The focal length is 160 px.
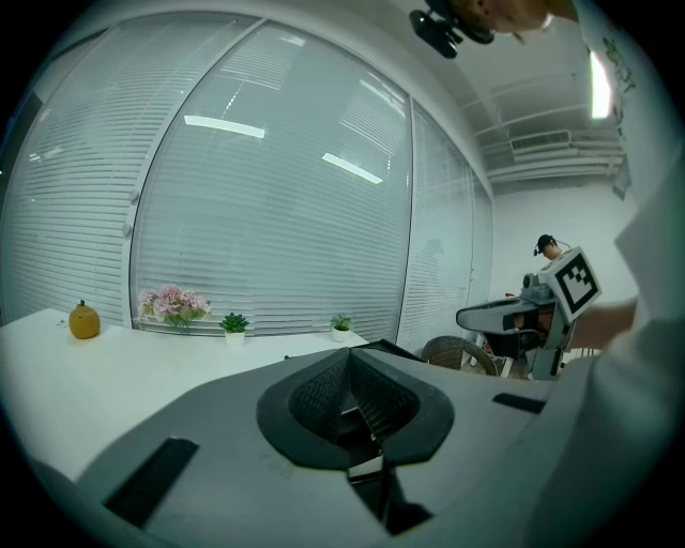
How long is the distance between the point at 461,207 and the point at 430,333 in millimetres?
1042

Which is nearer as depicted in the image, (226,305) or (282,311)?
(226,305)

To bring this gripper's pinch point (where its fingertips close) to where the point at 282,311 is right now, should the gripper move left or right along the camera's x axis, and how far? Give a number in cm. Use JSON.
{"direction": "left", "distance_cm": 20.8}

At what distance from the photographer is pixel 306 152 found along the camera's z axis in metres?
0.49

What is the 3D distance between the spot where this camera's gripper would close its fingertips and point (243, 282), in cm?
44.3

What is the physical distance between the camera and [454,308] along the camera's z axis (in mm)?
1137

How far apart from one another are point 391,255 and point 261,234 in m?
0.54

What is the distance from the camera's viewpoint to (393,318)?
0.77 m

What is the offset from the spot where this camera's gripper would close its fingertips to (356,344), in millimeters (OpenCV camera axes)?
(36, 181, 393)

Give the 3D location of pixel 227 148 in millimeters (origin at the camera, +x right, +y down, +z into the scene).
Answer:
(-357, -383, 358)

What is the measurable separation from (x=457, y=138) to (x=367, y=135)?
129.4 centimetres

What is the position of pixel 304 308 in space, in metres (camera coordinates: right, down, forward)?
(-0.134, 0.124, 0.537)

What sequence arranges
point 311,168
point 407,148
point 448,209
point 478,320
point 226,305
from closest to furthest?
point 478,320, point 226,305, point 311,168, point 407,148, point 448,209

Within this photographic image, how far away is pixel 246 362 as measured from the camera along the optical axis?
12.31 inches

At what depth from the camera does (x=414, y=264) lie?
31.88 inches

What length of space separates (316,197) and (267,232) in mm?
208

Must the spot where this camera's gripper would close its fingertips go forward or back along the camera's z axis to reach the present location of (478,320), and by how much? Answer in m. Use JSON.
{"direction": "forward", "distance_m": 0.052}

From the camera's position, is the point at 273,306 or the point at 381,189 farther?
the point at 381,189

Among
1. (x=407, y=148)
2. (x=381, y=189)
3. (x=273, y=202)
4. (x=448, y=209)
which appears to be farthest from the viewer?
(x=448, y=209)

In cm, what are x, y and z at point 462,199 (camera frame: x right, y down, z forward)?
(101.6, -62.5, 112.6)

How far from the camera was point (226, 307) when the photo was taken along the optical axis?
0.41 m

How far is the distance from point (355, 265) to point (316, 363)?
554 millimetres

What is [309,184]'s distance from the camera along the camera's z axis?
1.673 ft

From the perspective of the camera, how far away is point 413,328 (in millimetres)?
858

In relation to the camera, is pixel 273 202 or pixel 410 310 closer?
pixel 273 202

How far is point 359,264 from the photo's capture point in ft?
2.10

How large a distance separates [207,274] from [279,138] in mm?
496
